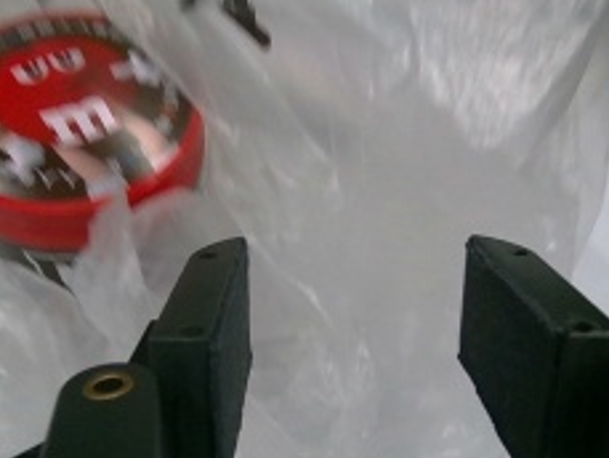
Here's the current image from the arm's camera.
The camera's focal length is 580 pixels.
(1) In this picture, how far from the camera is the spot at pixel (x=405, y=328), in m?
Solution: 0.205 m
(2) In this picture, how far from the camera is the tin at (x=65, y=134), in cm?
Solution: 13.0 cm
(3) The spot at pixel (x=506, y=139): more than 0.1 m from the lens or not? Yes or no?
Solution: yes
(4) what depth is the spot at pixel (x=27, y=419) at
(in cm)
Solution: 16.7 cm
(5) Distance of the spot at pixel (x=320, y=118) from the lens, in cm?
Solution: 24.3 cm
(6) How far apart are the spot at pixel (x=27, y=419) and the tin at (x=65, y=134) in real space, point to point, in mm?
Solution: 89 mm
